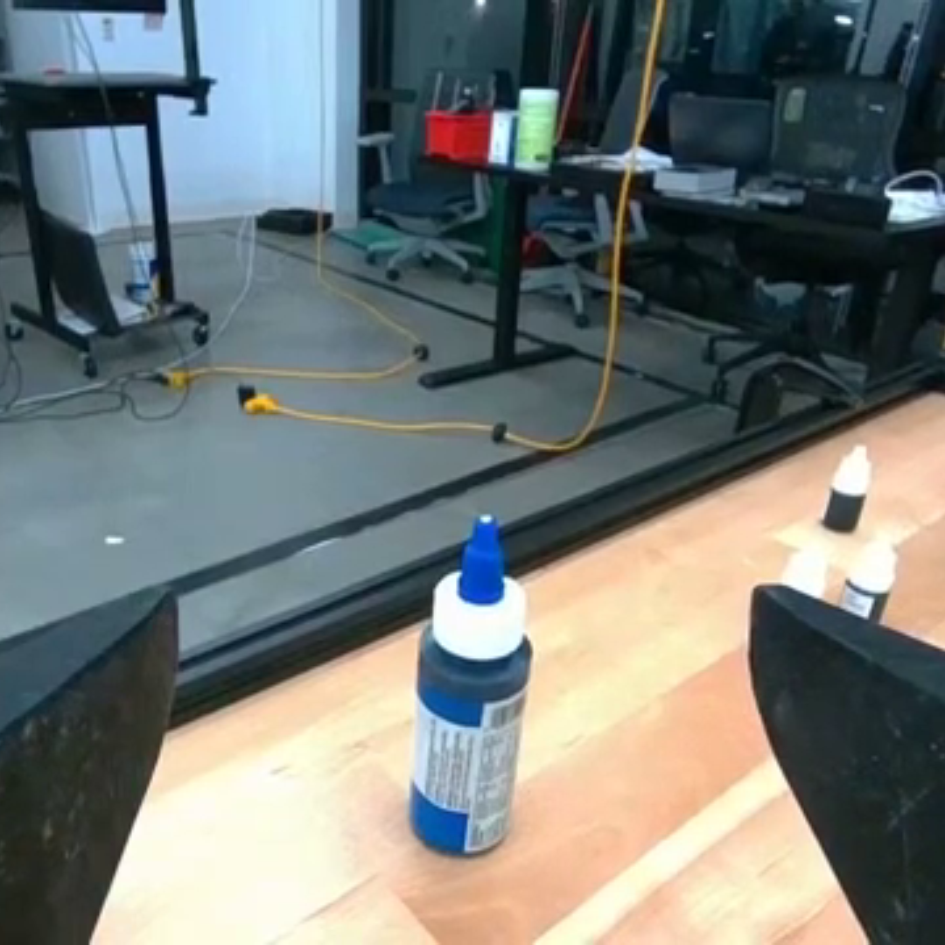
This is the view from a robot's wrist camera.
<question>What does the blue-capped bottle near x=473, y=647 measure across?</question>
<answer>1.2 inches</answer>
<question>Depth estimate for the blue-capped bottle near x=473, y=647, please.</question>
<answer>9.6 inches</answer>
